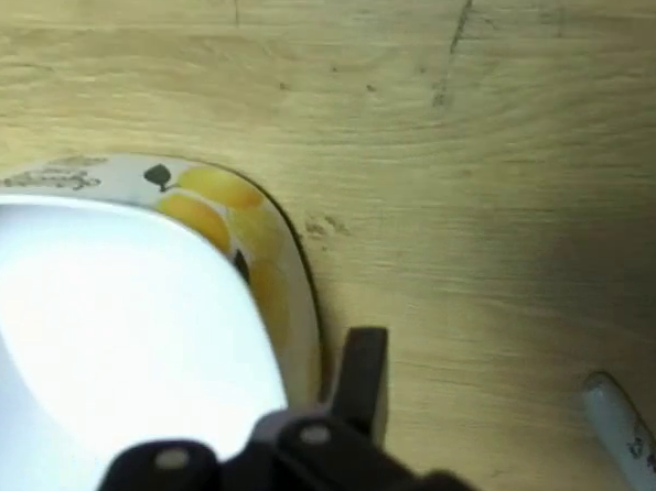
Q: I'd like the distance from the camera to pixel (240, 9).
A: 12.5 in or so.
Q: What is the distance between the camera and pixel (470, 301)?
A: Looks like 13.5 in.
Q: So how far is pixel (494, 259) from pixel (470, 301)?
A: They're about 0.9 in apart.
